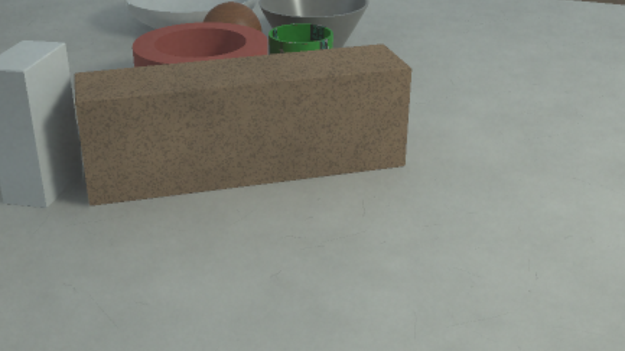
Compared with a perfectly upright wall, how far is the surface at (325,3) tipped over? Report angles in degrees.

28

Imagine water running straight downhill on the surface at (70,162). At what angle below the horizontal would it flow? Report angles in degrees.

90

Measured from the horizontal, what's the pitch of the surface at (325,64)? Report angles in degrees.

0

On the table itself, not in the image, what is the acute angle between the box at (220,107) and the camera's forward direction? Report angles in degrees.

74

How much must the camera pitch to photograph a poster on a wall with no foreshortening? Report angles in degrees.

28

